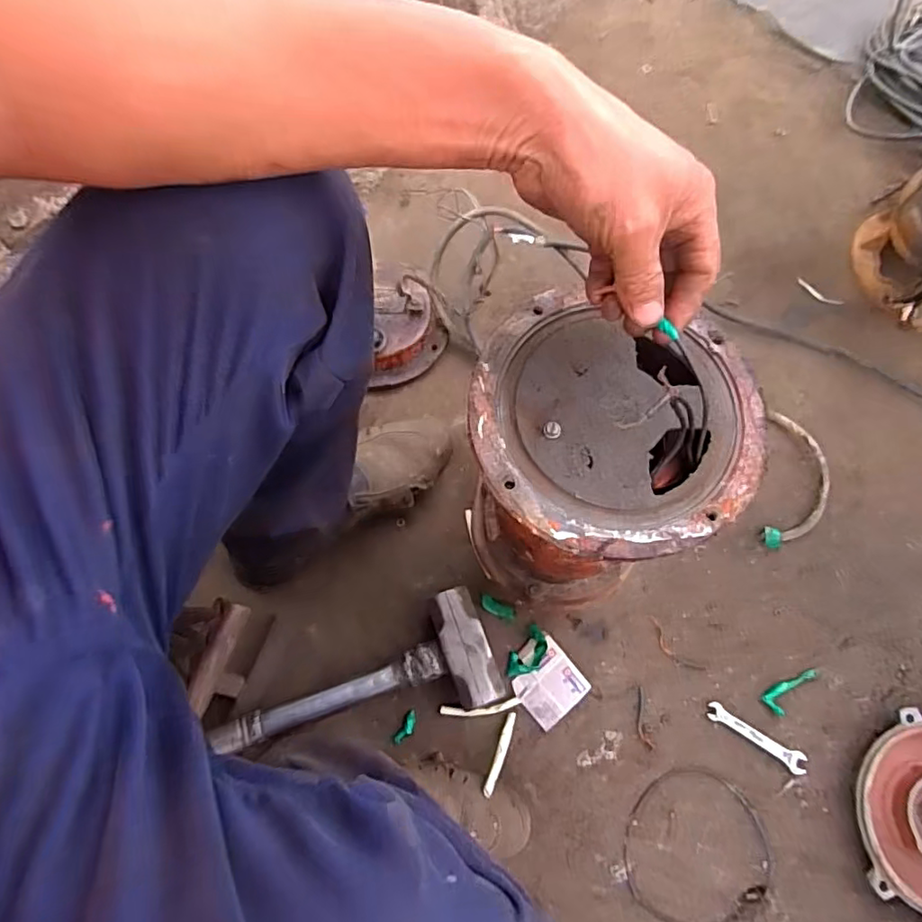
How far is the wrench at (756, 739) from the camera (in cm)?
65.0
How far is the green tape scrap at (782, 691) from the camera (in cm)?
67.2
